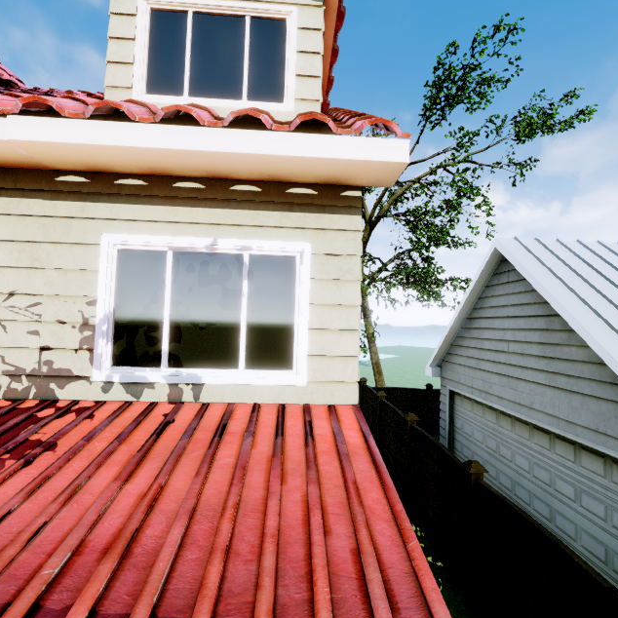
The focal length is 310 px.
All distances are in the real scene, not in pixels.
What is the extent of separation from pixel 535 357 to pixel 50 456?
7.15m

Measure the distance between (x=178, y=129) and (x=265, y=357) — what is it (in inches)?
83.6

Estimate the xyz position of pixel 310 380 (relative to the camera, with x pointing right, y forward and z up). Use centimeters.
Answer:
(1, 302, -70)

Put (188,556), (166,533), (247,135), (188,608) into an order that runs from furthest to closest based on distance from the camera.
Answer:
(247,135) > (166,533) > (188,556) > (188,608)

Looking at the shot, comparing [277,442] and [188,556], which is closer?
[188,556]

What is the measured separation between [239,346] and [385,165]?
2.14m

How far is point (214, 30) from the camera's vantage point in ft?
10.5

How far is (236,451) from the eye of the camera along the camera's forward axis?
224 cm

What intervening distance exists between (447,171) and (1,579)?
69.9ft

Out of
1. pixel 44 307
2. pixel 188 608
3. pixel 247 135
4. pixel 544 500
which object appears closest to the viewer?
pixel 188 608

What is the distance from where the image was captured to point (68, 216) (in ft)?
9.78

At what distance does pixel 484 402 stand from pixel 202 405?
6933 millimetres

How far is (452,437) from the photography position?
901 cm

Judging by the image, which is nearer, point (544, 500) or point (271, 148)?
point (271, 148)

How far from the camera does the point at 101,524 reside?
1603mm

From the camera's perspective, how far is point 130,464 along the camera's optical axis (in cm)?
204

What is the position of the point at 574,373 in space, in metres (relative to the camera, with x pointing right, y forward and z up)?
(4.32, 5.08, -1.06)

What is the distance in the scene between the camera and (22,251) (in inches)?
116

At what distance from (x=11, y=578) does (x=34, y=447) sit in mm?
1104

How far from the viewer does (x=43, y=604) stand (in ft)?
4.05

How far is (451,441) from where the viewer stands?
901 cm

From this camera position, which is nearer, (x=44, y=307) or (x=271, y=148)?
(x=271, y=148)

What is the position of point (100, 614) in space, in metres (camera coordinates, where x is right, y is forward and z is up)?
(-0.81, 1.21, -1.19)
